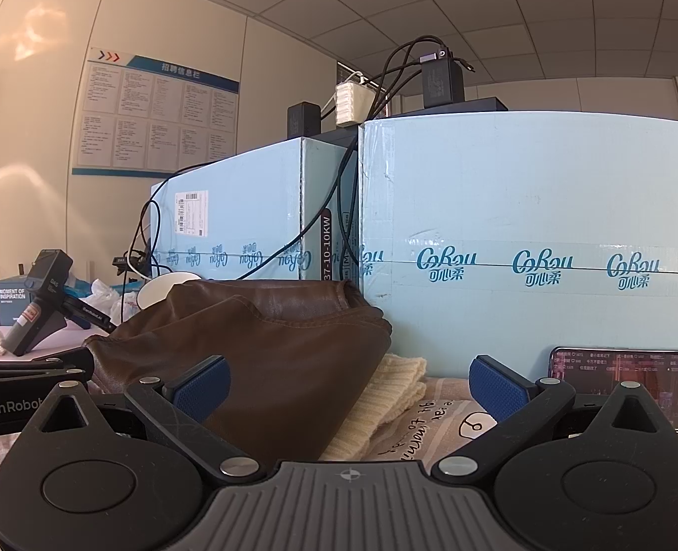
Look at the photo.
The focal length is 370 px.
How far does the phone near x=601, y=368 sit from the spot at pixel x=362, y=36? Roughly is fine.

393 cm

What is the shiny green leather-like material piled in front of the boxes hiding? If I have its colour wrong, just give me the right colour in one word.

Brown

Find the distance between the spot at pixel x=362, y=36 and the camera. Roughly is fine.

323 cm

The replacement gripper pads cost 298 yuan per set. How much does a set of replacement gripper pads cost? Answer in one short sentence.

A set of replacement gripper pads costs 298 yuan.

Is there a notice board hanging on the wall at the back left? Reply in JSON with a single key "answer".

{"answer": "yes"}

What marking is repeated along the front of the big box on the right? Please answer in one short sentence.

The brand name "CoRou" is repeated in blue, with Chinese characters beneath it.

